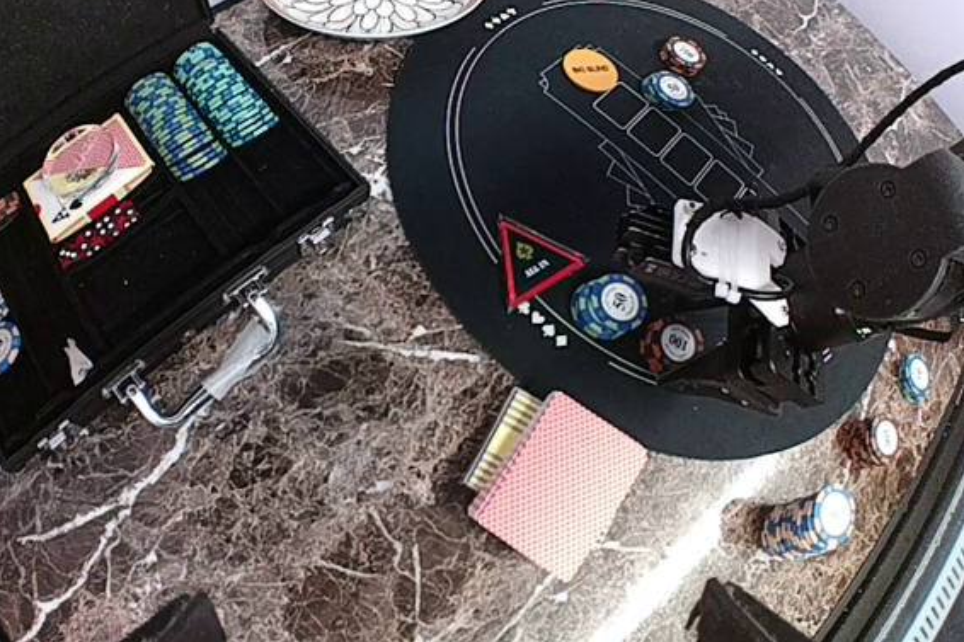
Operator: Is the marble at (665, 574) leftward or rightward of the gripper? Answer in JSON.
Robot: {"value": "right"}
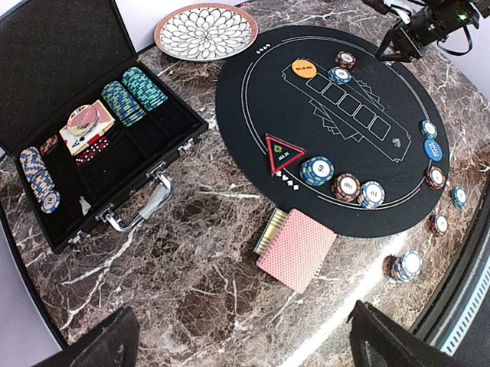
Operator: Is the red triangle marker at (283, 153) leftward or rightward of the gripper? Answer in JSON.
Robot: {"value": "right"}
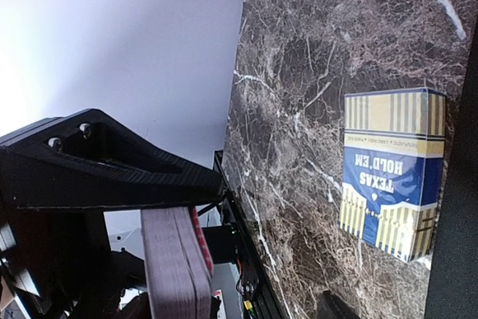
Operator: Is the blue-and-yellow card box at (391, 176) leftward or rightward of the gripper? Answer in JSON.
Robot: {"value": "right"}
